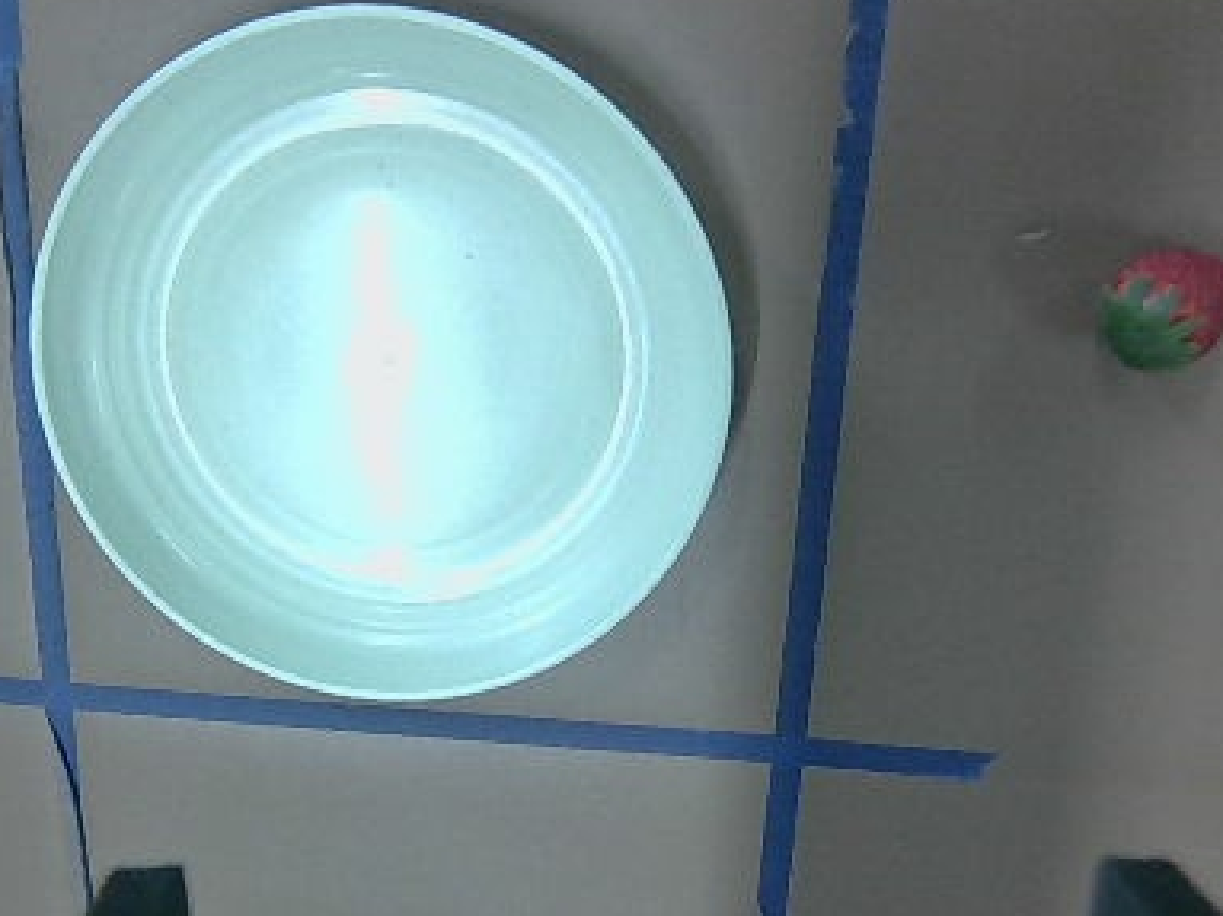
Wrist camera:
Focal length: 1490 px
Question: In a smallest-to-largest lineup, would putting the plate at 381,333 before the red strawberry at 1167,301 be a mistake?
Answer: yes

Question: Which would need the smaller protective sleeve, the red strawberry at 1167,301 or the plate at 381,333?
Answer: the red strawberry

